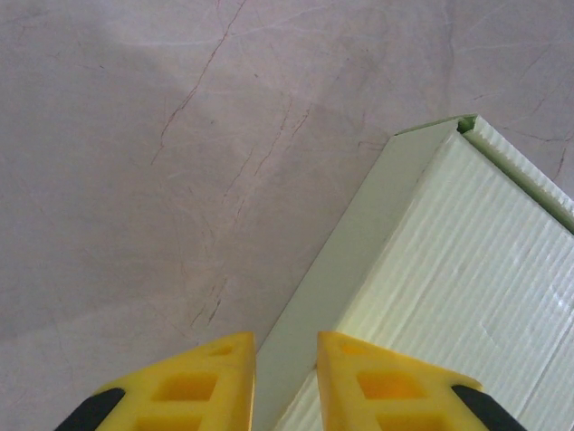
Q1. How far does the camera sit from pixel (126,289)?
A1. 112 mm

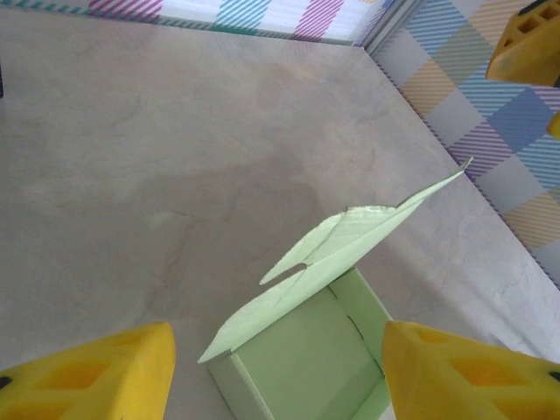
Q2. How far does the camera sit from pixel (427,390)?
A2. 68 mm

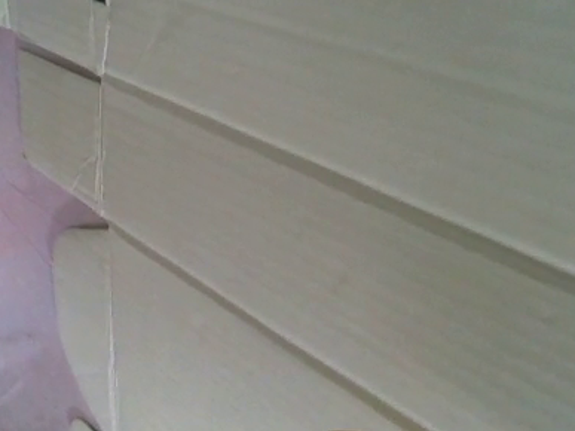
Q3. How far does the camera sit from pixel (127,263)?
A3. 161 mm

